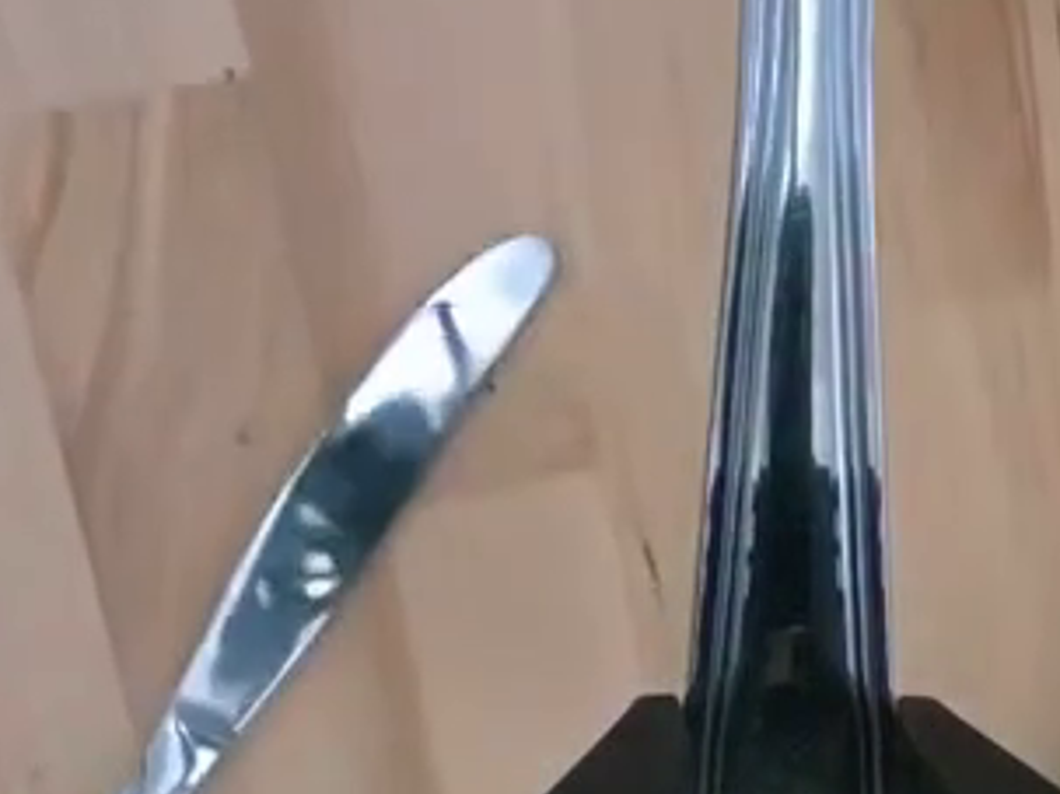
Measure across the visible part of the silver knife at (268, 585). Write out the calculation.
Real span ≈ 1.8 cm
Edge pixels: (239, 565), (323, 622)
Apparent span = sqrt((323 - 239)^2 + (622 - 565)^2) = 102 px
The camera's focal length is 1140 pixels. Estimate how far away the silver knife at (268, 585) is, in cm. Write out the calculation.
Distance = focal length * real span / apparent span = 1140 * 1.8 / 102 = 20.1 cm
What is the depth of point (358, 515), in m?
0.205
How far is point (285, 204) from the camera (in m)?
0.201
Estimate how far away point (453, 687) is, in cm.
21.1
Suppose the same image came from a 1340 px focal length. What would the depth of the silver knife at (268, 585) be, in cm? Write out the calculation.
Distance = focal length * real span / apparent span = 1340 * 1.8 / 102 = 23.6 cm
